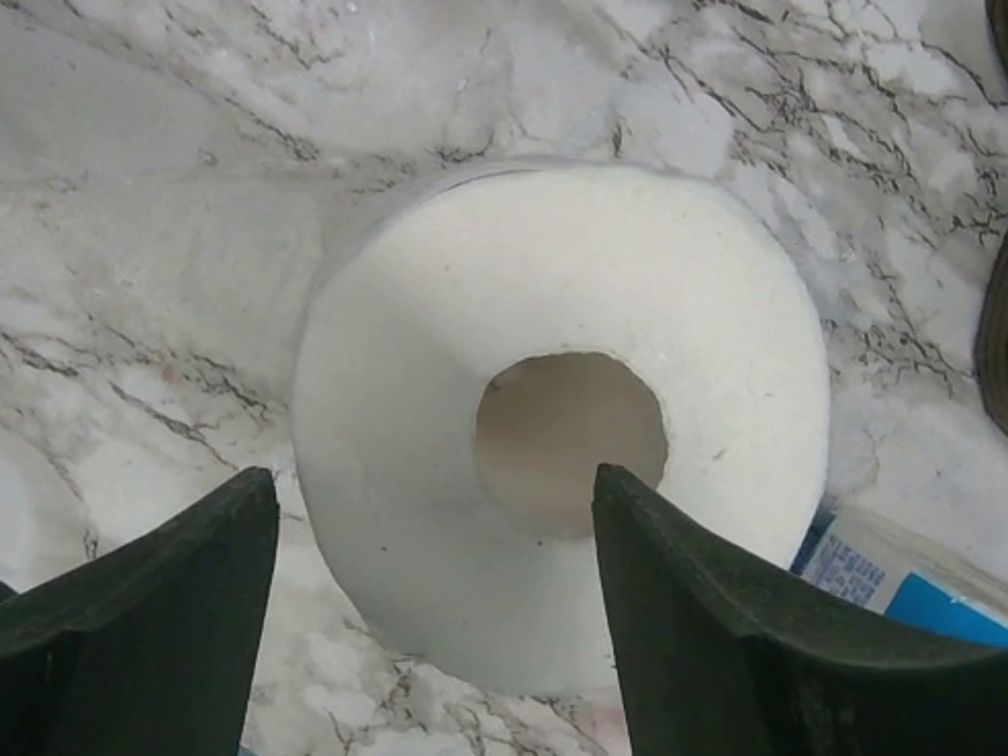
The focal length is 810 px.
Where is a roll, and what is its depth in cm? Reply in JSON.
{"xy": [538, 323], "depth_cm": 14.6}
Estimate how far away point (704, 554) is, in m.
0.097
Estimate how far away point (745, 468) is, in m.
0.161
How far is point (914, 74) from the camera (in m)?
0.267
